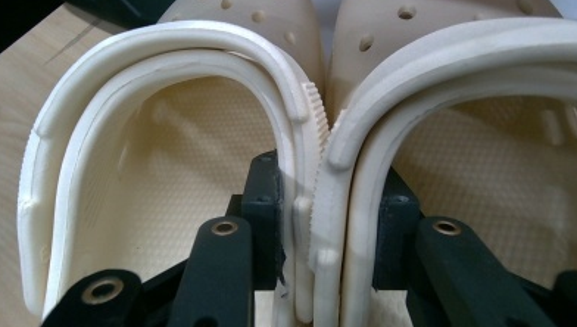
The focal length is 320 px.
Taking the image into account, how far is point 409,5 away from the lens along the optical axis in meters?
0.112

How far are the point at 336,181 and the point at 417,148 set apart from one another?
0.091 m

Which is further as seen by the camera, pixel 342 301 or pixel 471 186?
pixel 471 186

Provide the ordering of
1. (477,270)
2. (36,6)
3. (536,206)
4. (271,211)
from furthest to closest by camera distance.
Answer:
(36,6), (536,206), (271,211), (477,270)

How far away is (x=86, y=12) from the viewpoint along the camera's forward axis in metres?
0.351

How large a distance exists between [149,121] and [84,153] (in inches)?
2.28

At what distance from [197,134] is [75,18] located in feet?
0.989

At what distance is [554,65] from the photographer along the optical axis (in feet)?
0.202

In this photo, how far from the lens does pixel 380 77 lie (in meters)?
0.065

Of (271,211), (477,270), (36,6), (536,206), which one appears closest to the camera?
(477,270)

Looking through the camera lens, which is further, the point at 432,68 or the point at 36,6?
the point at 36,6

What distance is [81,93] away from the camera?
0.301 feet

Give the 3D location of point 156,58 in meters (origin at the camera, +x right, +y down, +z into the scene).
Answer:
(-0.037, -0.029, 0.089)

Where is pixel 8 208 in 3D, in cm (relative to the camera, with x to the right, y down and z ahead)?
(-21.0, 3.4, 23.9)

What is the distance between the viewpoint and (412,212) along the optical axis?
2.91 inches

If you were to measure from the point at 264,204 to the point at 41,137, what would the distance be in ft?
0.237

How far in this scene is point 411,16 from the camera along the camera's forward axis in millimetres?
110

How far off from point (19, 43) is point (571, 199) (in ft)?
1.560

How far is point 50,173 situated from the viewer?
0.098m

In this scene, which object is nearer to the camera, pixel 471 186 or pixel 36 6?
pixel 471 186

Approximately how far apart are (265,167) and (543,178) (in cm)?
9.9

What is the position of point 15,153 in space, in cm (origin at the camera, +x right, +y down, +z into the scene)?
(-22.7, -0.8, 26.6)

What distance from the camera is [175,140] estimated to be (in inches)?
6.42
